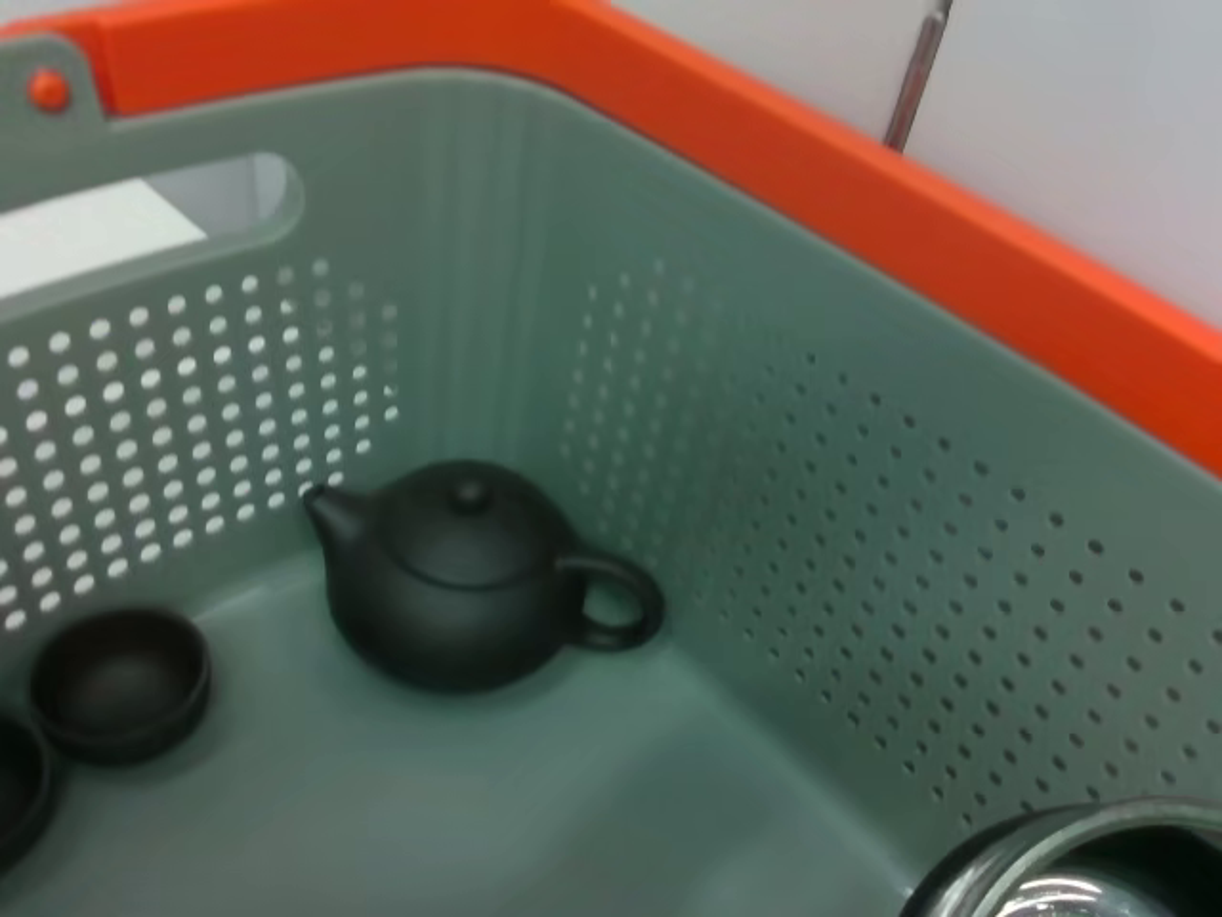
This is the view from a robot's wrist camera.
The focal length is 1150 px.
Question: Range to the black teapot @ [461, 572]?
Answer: 34.5 cm

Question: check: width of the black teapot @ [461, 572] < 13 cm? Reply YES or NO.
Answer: YES

